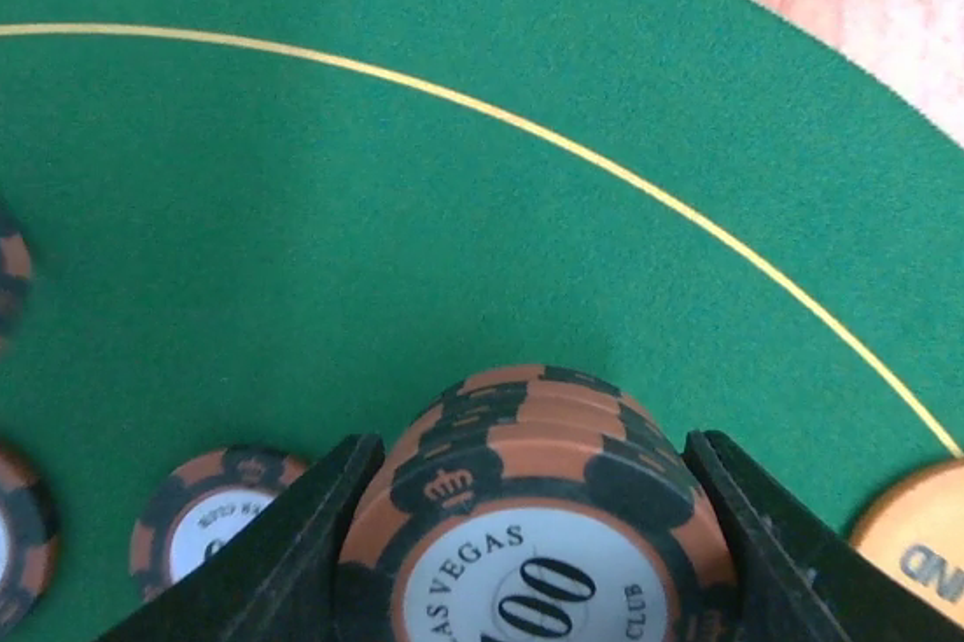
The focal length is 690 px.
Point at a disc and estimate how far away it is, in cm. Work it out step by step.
Pixel: (214, 495)
Endpoints: (132, 570), (265, 448)
Apparent size = √((265 − 132)² + (570 − 448)²) = 180 px
Physical size ≈ 3.2 cm
Depth = focal length × physical size / apparent size = 690 × 3.2 / 180 = 12.3 cm
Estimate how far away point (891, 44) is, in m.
0.117
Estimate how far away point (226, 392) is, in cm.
12.1
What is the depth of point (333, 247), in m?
0.120
